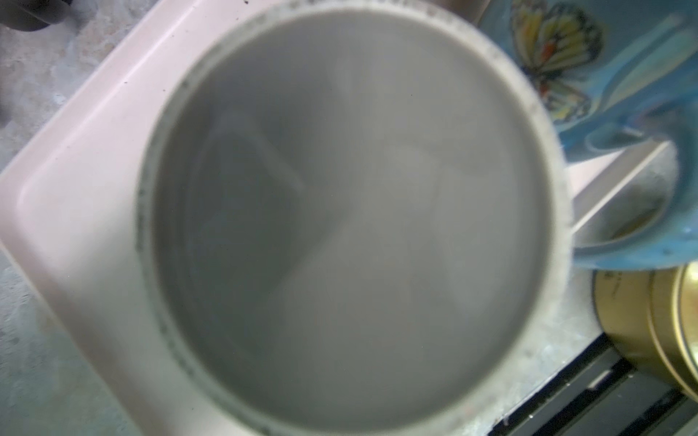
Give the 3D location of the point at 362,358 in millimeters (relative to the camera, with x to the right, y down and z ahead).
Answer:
(6, 38, 73)

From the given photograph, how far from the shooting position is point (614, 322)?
13.7cm

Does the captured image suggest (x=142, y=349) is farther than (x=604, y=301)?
Yes

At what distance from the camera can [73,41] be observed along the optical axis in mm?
177

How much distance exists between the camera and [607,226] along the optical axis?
0.479 feet

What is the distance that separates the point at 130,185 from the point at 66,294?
0.083m

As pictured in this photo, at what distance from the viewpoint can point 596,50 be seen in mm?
64

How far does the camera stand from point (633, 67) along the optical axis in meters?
0.060

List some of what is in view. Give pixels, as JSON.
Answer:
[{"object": "grey mug", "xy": [340, 226]}]

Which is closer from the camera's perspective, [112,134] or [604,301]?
[604,301]

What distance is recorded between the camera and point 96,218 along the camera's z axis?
170 millimetres

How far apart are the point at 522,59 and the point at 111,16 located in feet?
0.853

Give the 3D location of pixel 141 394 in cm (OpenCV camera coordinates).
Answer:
(-13.6, 10.6, 16.4)

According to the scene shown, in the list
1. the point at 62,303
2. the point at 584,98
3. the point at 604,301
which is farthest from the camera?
the point at 62,303

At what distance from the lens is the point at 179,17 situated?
0.165 meters

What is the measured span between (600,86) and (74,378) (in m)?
0.314

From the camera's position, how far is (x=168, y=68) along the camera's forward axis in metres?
0.168

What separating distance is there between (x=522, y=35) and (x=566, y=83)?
0.021 meters
